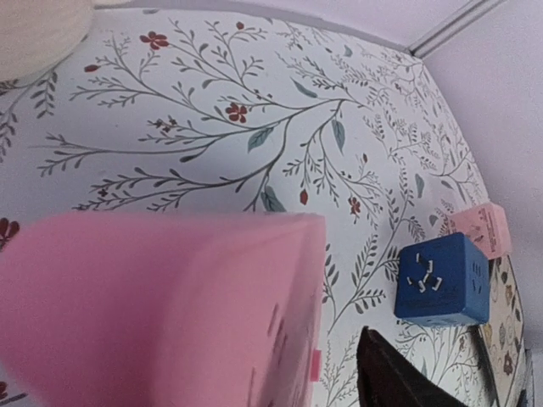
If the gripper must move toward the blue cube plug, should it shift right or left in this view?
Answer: right
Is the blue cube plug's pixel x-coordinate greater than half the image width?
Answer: yes
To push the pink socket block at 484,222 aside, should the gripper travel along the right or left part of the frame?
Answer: right
